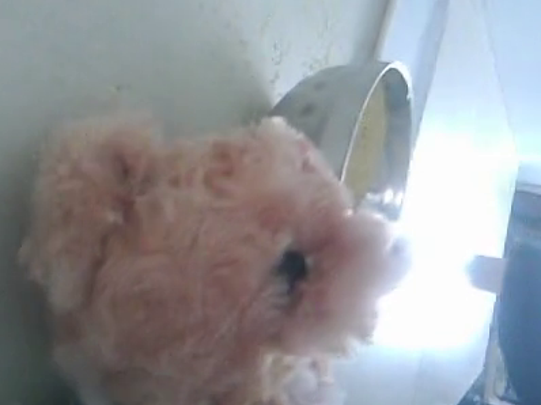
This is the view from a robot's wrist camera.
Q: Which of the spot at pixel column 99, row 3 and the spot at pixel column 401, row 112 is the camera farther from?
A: the spot at pixel column 401, row 112
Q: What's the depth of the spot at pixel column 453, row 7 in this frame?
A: 26.9 in
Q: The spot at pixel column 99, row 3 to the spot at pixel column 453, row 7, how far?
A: 21.0 in
